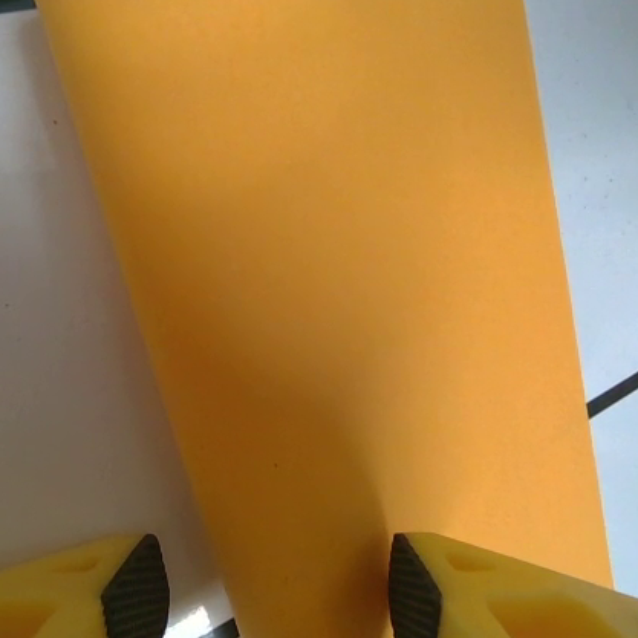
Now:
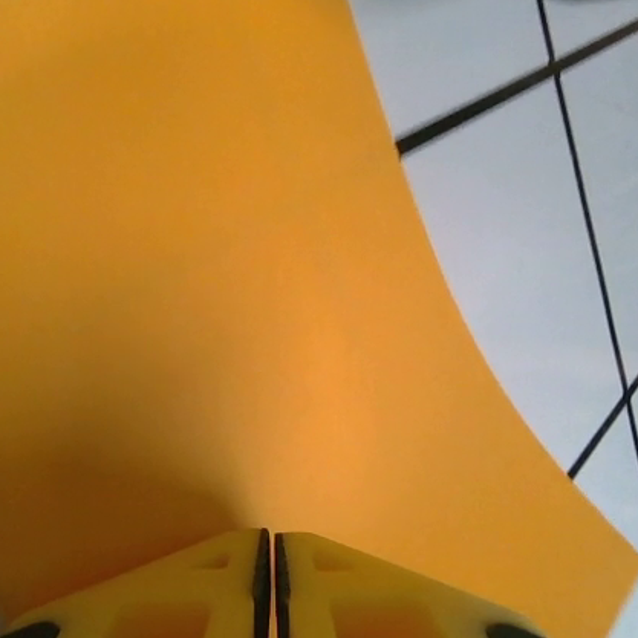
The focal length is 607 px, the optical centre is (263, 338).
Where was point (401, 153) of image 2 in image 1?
[589, 415]
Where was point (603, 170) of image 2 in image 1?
out of view
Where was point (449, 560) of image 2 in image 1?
out of view
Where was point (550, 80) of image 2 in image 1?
out of view
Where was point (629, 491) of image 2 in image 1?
out of view
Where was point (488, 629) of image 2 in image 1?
on the gripper
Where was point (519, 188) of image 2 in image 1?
out of view
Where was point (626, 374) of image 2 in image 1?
out of view
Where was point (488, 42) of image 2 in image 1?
out of view
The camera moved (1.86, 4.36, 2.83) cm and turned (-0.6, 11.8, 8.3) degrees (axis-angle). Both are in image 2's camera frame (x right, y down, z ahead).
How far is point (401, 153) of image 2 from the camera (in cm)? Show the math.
Match in image 1: (589, 415)
Lens distortion: small
Corrected for the turn = (589, 415) rotated by (0.6, -11.8, -8.3) degrees = (449, 367)
Parallax in y = 367 - 153 = 214 px
Pixels from centre = 367 - 338 = 29 px
Depth = (focal length * move down - pixels from centre * move ahead) / parallax = (607 * 4.36 - 29 * 2.83) / 214 = (2646.52 - 82.07) / 214 = 2564.45 / 214 = 12.0 cm
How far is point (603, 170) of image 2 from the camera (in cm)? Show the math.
Match in image 1: out of view, so can't triangulate
Estimated depth ~ 17.5 cm
